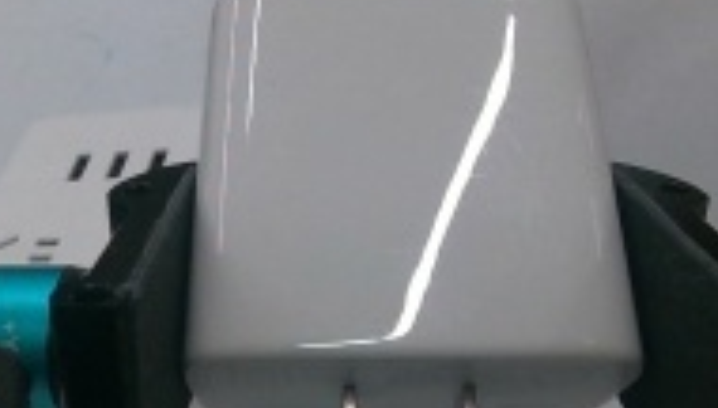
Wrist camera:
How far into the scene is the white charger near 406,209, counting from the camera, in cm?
~7.9 cm
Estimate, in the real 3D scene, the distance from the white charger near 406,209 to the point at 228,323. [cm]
~2.0 cm
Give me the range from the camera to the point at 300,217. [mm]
~78 mm
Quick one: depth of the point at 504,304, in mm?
~75 mm
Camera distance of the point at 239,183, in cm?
~8.0 cm
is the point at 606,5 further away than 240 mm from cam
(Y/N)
Y
